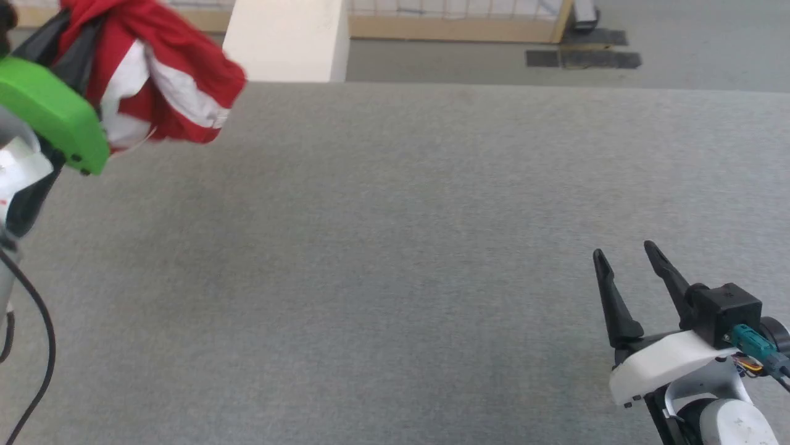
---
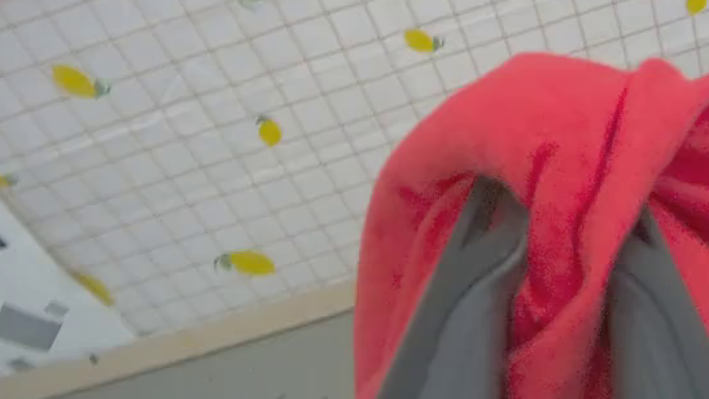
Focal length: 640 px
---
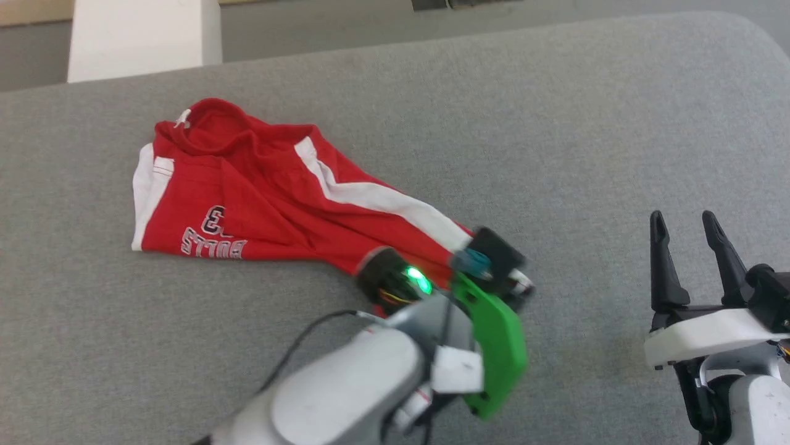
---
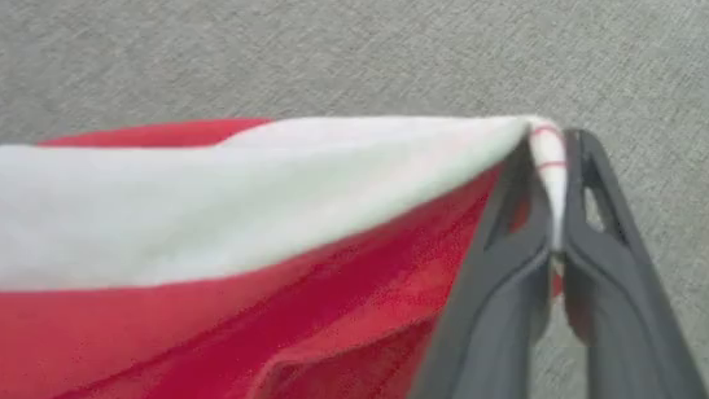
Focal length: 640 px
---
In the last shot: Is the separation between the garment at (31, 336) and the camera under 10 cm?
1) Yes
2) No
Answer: 2
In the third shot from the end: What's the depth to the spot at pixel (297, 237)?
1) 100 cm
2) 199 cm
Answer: 1
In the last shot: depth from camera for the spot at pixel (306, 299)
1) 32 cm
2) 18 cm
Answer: 2
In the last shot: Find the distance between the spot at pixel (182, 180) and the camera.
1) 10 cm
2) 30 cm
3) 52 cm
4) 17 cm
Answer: 4
